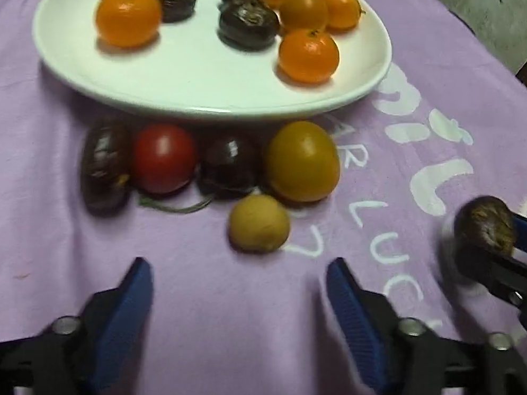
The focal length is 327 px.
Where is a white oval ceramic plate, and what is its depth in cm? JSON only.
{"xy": [185, 80], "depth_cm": 18.4}
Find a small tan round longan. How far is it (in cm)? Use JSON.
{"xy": [258, 223], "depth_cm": 12.6}
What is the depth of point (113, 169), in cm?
12.0
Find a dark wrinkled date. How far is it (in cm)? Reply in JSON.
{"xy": [106, 167], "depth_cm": 11.8}
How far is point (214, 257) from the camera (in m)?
0.136
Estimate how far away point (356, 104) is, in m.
0.203
